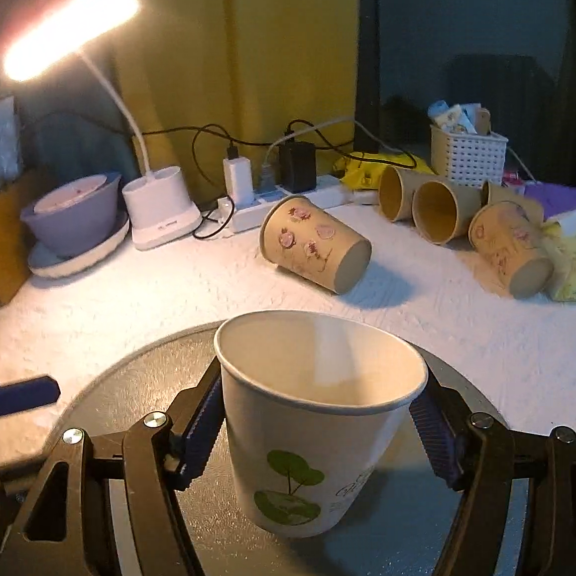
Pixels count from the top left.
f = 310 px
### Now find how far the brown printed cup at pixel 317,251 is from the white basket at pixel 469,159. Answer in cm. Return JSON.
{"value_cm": 27.9}

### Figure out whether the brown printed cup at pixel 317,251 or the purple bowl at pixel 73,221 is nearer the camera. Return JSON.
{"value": "brown printed cup"}

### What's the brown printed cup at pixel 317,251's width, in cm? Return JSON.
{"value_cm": 5.9}

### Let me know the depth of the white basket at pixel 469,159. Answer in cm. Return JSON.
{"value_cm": 36.4}

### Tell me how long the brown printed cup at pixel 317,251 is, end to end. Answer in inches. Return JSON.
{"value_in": 3.9}

